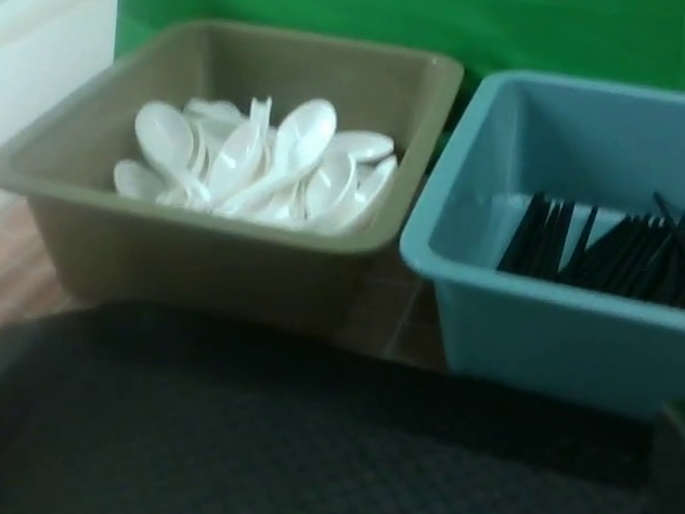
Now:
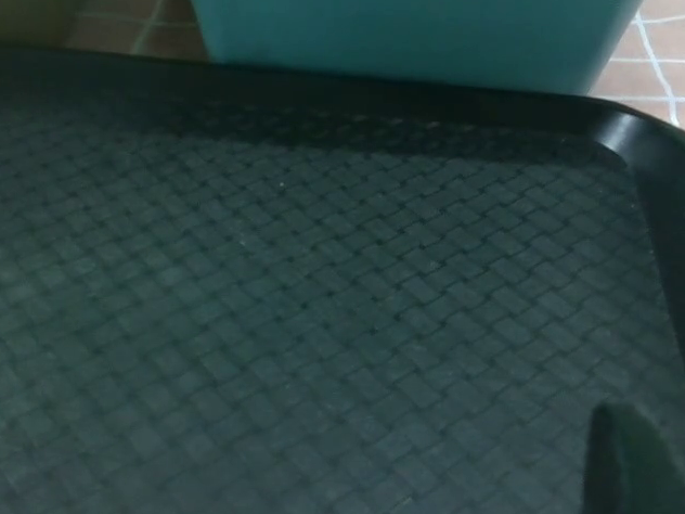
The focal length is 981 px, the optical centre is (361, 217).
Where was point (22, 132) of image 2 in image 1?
[300, 416]
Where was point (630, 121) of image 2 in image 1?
out of view
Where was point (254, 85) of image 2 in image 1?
[481, 400]
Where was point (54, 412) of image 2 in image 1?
out of view
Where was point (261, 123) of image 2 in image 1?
[484, 434]
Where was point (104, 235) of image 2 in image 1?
out of view
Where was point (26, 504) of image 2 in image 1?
out of view
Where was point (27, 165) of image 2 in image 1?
[302, 447]
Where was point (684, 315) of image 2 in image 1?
out of view
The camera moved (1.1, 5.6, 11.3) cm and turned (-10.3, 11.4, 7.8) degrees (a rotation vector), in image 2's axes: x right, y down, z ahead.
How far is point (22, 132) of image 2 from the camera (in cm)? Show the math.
Match in image 1: (300, 416)
Lens distortion: small
Corrected for the turn = (300, 416) rotated by (10.3, -11.4, -7.8) degrees = (119, 260)
Parallax in y = 260 - 132 = 128 px
Pixels from centre = 260 - 217 = 43 px
Depth = (focal length * move down - pixels from centre * move ahead) / parallax = (981 * 5.6 - 43 * 11.3) / 128 = (5493.6 - 485.9) / 128 = 5007.7 / 128 = 39.1 cm
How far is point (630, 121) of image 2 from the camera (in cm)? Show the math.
Match in image 1: out of view, so can't triangulate
Estimated depth ~ 41.3 cm
